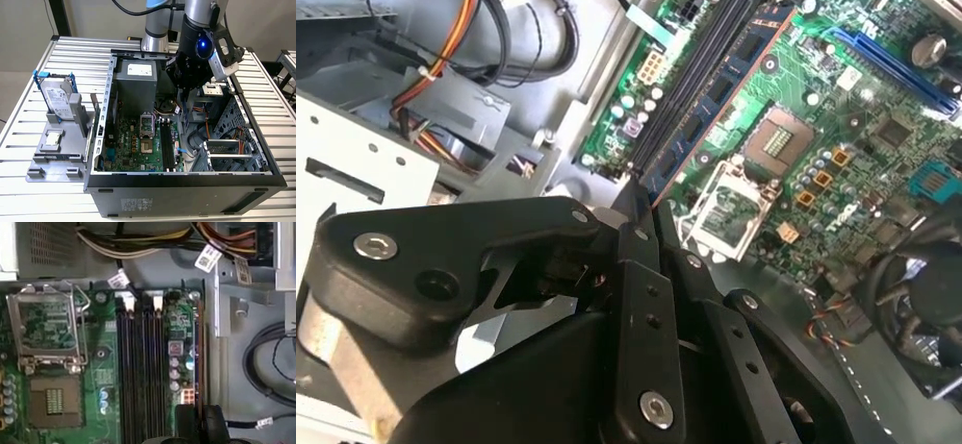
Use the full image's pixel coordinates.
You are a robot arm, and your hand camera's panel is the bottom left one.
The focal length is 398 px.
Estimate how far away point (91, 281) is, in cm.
31.3
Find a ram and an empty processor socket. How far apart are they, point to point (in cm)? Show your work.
Ram: at (196, 360), depth ≈ 30.5 cm
Empty processor socket: at (55, 395), depth ≈ 30.8 cm
Difference across the image ≈ 11.3 cm
Depth difference = 30.8 - 30.5 = 0.3 cm
Straight-line distance = √(difference across the image² + depth difference²) = √(11.3² + 0.3²) = 11.3 cm
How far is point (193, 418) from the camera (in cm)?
14.9
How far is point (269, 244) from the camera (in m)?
0.279
